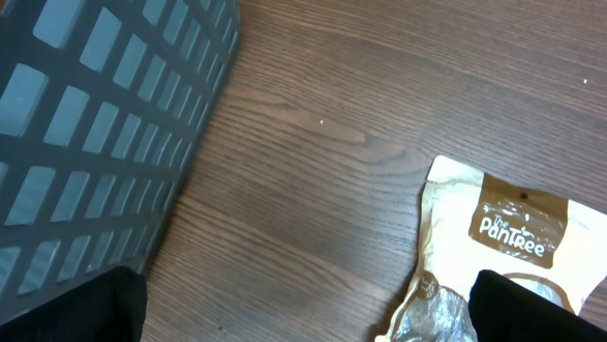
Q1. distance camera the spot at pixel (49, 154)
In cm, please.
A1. 14.2 centimeters from the camera.

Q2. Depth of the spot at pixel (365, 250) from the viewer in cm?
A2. Approximately 30.6 centimeters.

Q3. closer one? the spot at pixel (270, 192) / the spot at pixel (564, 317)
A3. It looks like the spot at pixel (564, 317) is nearer.

